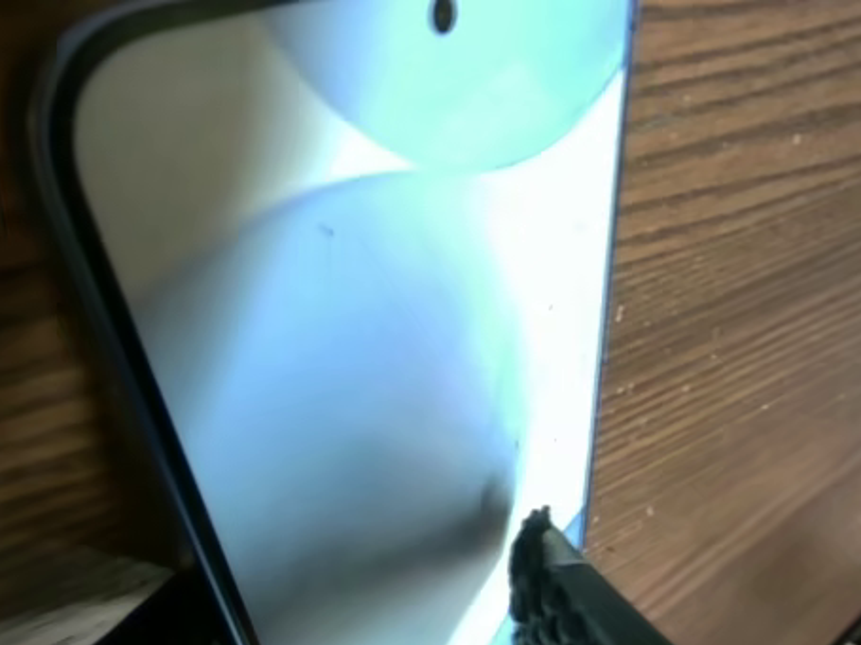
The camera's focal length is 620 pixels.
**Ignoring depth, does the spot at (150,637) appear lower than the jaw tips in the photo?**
Yep.

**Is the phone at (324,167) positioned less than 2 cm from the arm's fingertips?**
Nope.

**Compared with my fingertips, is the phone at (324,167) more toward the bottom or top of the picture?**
Top.

